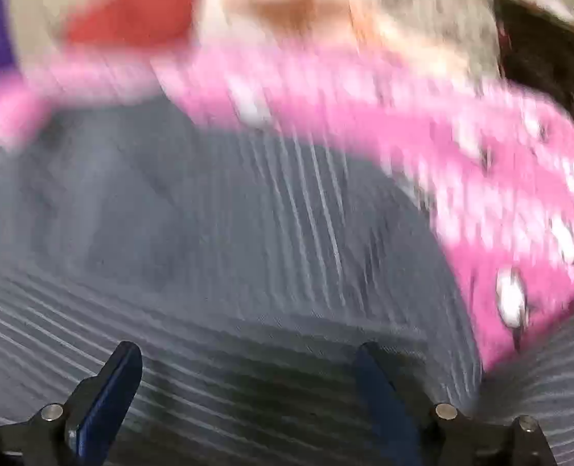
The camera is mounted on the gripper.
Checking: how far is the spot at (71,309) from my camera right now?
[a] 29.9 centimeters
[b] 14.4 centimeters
b
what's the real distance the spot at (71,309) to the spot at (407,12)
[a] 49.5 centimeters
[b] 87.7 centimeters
b
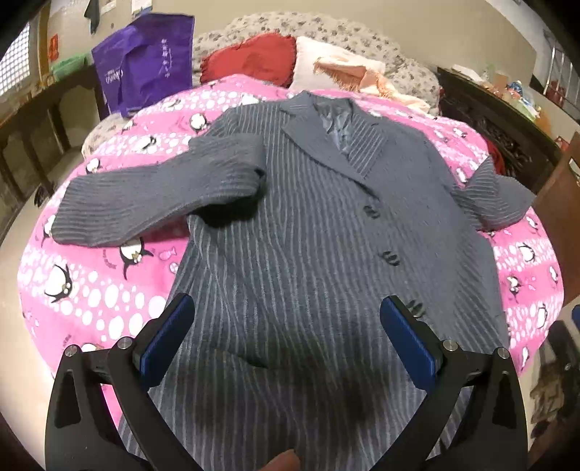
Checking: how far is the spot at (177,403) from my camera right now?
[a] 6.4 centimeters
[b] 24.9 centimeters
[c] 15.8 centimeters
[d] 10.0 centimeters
d
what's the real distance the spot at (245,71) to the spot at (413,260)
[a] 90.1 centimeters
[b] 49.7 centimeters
a
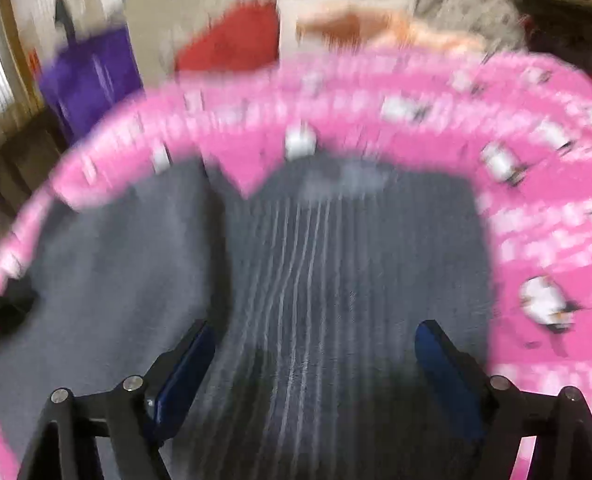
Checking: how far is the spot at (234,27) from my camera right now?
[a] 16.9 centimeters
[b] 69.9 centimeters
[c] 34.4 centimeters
b
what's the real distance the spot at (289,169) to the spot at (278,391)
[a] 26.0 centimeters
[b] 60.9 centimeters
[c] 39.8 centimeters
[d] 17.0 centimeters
d
